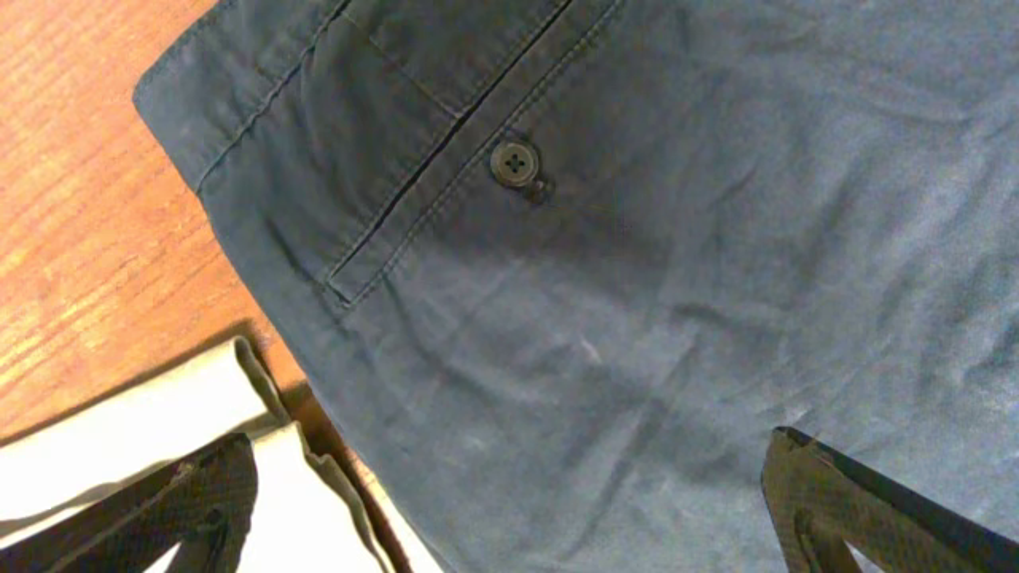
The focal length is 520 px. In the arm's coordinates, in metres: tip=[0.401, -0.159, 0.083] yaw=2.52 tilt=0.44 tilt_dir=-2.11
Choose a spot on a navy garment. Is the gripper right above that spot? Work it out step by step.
Navy garment: pixel (561, 347)
Spot straight below the gripper: (515, 394)
Error right in the picture ≈ 0.015 m
Error up in the picture ≈ 0.015 m
Picture right, in the arm's axes = (cos(yaw), sin(yaw)) = (cos(2.52), sin(2.52)) = (-0.813, 0.582)
Picture up, in the arm's axes = (-sin(yaw), cos(yaw)) = (-0.582, -0.813)
Move = error right × picture right + error up × picture up = 0.015 × (-0.813, 0.582) + 0.015 × (-0.582, -0.813) = (-0.021, -0.003) m
Target = tip + move = (0.401, -0.159) + (-0.021, -0.003) = (0.380, -0.162) m
Length of the move = √((-0.021)² + (-0.003)²) = 0.021 m
Lined up (within 0.02 m)? 0.021 ≥ 0.02, so no
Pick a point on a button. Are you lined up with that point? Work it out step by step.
Button: pixel (515, 156)
Spot straight below the gripper: (515, 394)
Error right in the picture ≈ 0.000 m
Error up in the picture ≈ 0.077 m
Picture right, in the arm's axes = (cos(yaw), sin(yaw)) = (cos(2.52), sin(2.52)) = (-0.813, 0.582)
Picture up, in the arm's axes = (-sin(yaw), cos(yaw)) = (-0.582, -0.813)
Move = error right × picture right + error up × picture up = 0.000 × (-0.813, 0.582) + 0.077 × (-0.582, -0.813) = (-0.045, -0.063) m
Target = tip + move = (0.401, -0.159) + (-0.045, -0.063) = (0.356, -0.222) m
Length of the move = √((-0.045)² + (-0.063)²) = 0.077 m
Lined up (within 0.02 m)? 0.077 ≥ 0.02, so no
